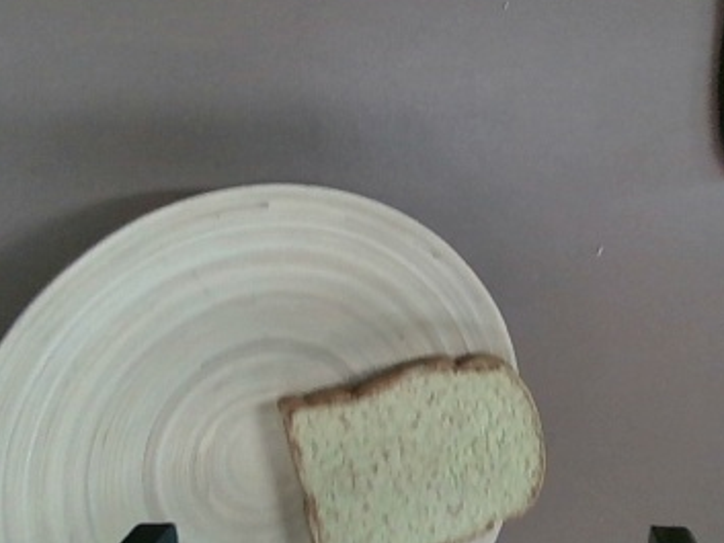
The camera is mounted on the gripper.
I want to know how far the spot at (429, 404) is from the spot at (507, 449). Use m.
0.057m
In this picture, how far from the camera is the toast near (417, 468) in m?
0.456m
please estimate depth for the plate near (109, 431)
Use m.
0.400m
